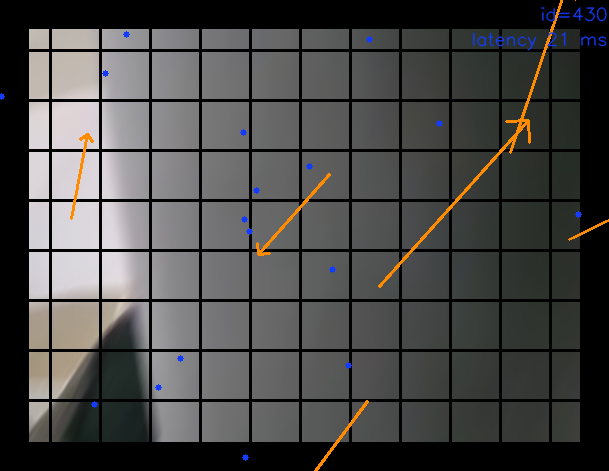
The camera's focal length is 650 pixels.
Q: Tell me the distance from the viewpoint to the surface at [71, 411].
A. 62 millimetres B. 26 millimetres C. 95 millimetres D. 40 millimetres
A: A.
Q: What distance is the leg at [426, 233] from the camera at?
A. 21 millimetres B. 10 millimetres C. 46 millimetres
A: C.
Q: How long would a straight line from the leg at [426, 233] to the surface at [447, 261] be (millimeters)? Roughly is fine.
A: 3 millimetres
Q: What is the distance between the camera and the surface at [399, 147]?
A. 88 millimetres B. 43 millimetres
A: B.
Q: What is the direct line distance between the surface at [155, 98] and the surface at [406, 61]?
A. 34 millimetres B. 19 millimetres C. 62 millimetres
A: B.
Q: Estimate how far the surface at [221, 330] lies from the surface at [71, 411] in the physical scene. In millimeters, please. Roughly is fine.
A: 20 millimetres
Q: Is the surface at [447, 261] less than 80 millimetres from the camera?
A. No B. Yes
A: B.
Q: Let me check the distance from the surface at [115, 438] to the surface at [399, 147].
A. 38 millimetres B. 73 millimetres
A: A.
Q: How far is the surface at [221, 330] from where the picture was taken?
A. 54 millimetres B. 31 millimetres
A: A.
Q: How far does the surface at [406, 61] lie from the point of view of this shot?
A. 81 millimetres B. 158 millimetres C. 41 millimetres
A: C.
